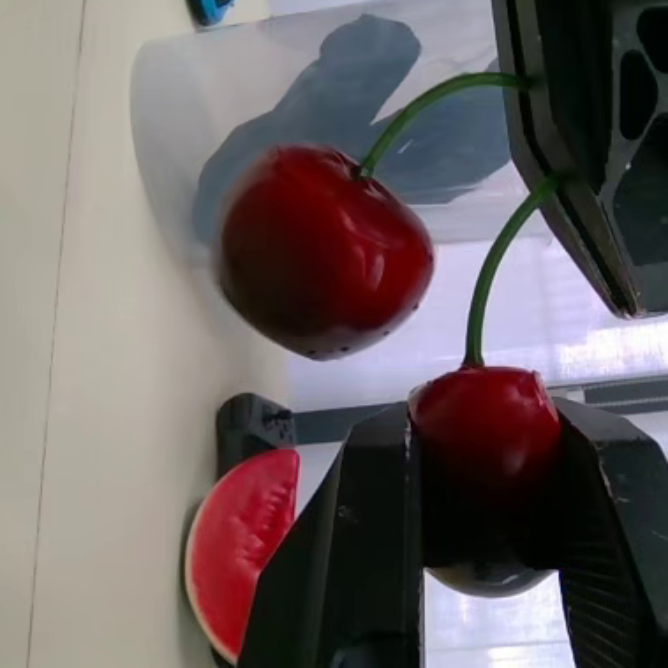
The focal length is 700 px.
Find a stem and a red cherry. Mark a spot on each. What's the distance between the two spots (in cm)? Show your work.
Stem: pixel (545, 189), depth ≈ 9.9 cm
Red cherry: pixel (325, 268), depth ≈ 9.4 cm
Gap in the image plane ≈ 3.3 cm
Depth gap = 9.9 - 9.4 = 0.5 cm
Straight-line distance = sqrt(gap in the image plane^2 + depth gap^2) = sqrt(3.3^2 + 0.5^2) = 3.3 cm
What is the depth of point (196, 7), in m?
0.52
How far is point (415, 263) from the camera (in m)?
0.10
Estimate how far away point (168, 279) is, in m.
0.44
